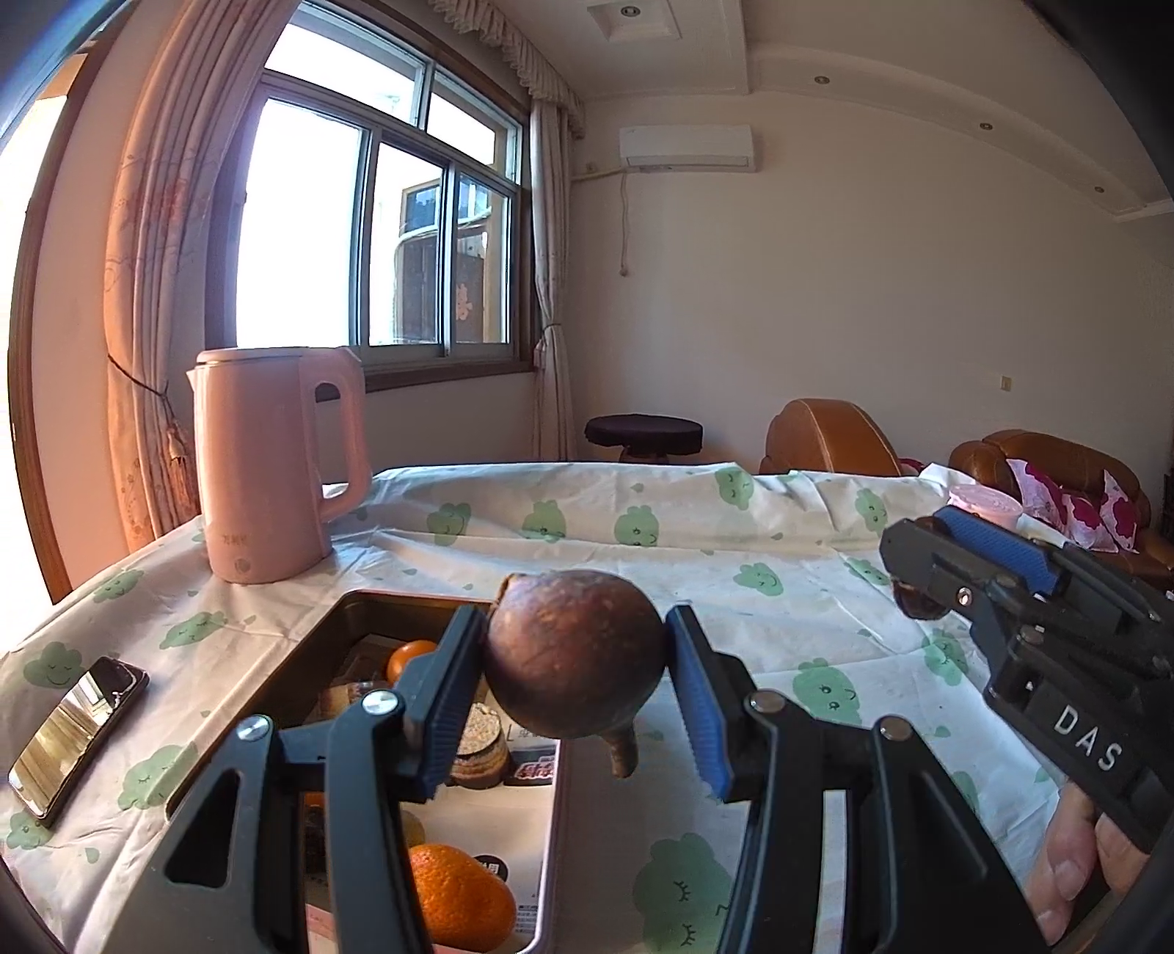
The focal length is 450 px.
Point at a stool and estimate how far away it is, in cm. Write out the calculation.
Location: (646, 439)
Edges: (586, 436), (702, 441)
Apparent span = sqrt((702 - 586)**2 + (441 - 436)**2) = 116 px
True span ~ 57.3 cm
Distance = focal length * true span / apparent span = 450 * 57.3 / 116 = 222.3 cm
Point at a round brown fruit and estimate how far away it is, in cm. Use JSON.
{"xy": [577, 647], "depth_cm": 9.6}
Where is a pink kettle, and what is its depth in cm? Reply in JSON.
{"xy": [266, 511], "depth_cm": 33.8}
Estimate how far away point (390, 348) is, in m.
1.460
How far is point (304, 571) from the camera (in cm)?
37.3
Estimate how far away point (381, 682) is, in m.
0.241
